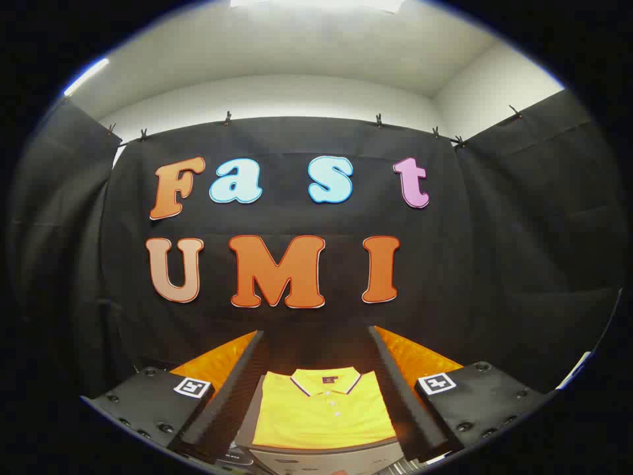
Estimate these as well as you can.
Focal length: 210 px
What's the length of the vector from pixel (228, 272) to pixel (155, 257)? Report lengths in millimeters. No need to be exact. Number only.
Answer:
412
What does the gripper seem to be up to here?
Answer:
It seems to be handling or getting ready to handle a folded yellow polo shirt.
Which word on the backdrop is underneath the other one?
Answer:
The word "UMI" is underneath the word "Fast".
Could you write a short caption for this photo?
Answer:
A gripper's view of a folded shirt in front of a black backdrop decorated with colorful letters.
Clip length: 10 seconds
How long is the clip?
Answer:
10 seconds
